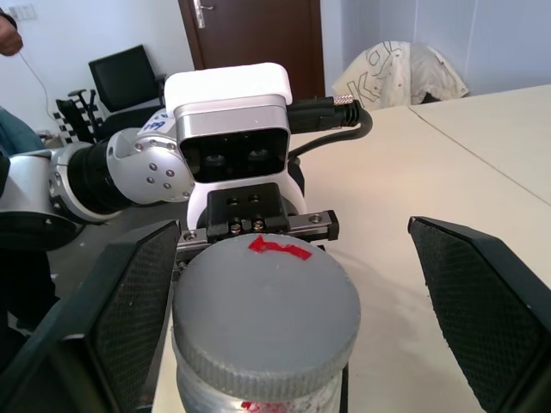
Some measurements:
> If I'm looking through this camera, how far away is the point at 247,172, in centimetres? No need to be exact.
Roughly 16 cm from the viewpoint.
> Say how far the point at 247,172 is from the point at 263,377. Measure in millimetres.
~104 mm
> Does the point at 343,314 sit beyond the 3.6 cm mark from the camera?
Yes
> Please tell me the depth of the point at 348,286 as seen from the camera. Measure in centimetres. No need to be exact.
It's roughly 9 cm from the lens.
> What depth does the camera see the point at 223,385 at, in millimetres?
That's 70 mm.
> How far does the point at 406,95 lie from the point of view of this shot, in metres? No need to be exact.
1.20 m from the camera.
